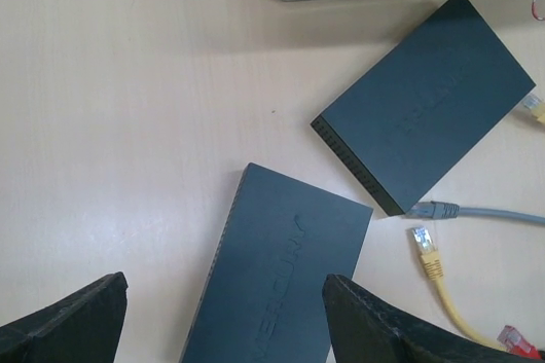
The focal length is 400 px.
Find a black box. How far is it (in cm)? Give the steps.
Location: (409, 118)
Edge pixels: (352, 172), (500, 41)
Size in pixels = sqrt((500 - 352)^2 + (172 - 41)^2) = 198 px
Physical size ≈ 15.9 cm
Distance = focal length * physical size / size in pixels = 400 * 15.9 / 198 = 32.1 cm
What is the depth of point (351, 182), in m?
0.32
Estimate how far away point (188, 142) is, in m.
0.30
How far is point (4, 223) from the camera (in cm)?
28.5
